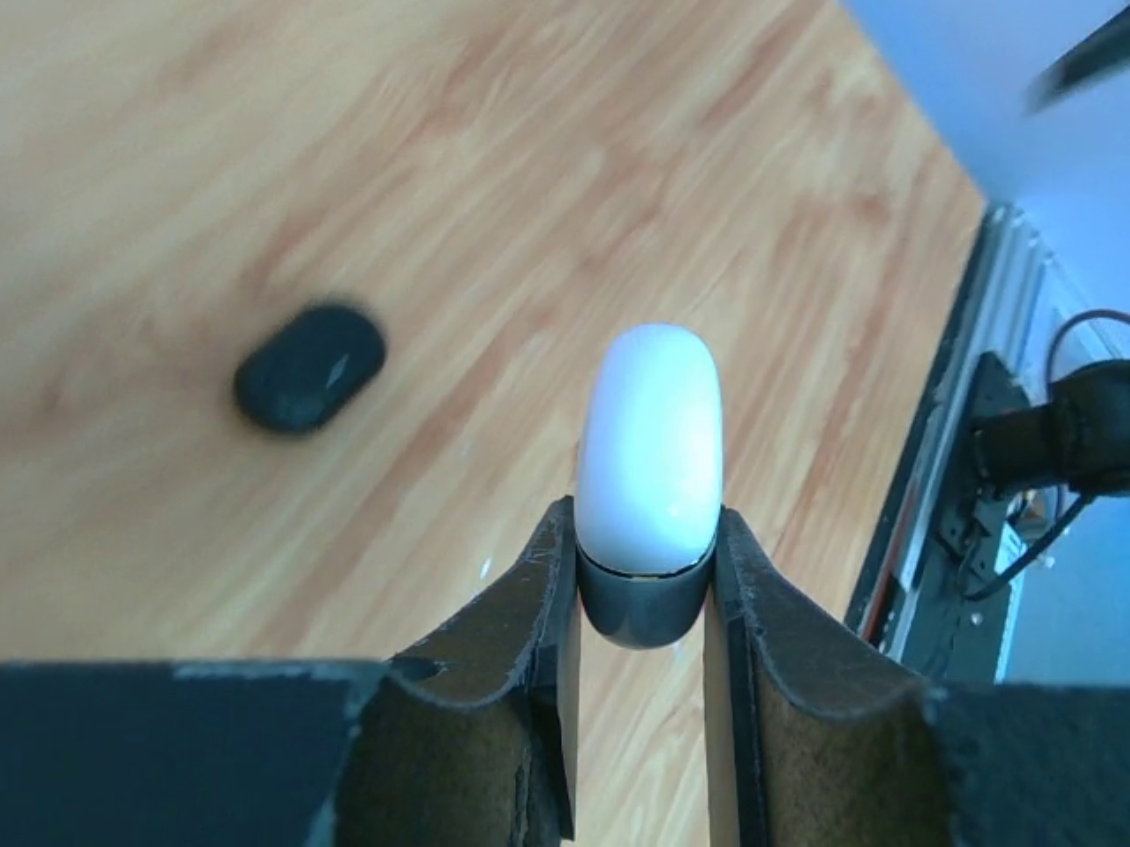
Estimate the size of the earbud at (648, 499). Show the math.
Physical size ≈ 5.3 cm
Opposite edges: (633, 646), (666, 325)
Size in the image = √((666 - 633)² + (646 - 325)²) = 323 px
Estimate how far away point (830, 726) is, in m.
0.05
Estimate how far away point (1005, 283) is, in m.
0.71
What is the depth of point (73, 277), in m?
0.27
